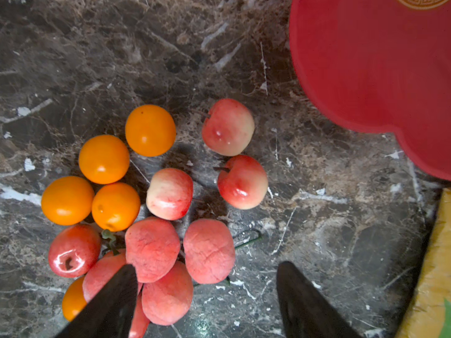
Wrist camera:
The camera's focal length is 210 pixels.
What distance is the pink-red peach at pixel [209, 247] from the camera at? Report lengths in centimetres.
14.0
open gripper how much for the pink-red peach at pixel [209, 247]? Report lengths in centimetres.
3.5
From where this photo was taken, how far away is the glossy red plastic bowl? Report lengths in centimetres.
14.7
